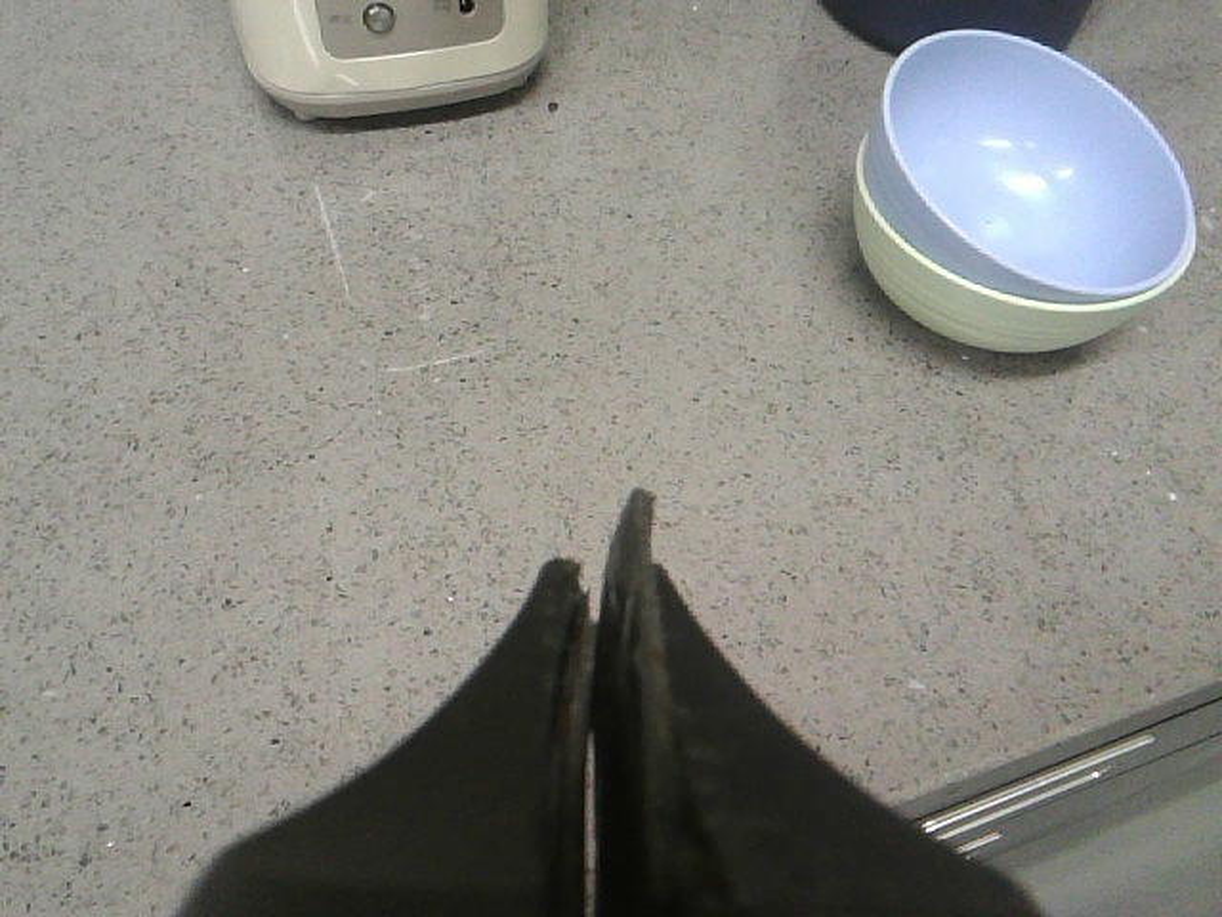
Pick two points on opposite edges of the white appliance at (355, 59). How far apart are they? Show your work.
Physical span ≈ 13.9 cm
Edge pixels: (245, 59), (539, 59)
Span in pixels = 539 − 245 = 294 px
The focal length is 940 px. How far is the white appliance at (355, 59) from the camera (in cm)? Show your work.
Depth = focal length × physical span ÷ span in pixels = 940 × 13.9 ÷ 294 = 44.4 cm
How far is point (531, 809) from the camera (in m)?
0.063
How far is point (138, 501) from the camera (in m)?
0.340
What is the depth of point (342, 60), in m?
0.431
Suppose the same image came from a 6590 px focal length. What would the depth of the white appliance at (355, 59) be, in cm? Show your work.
Depth = focal length × physical span ÷ span in pixels = 6590 × 13.9 ÷ 294 = 311.6 cm
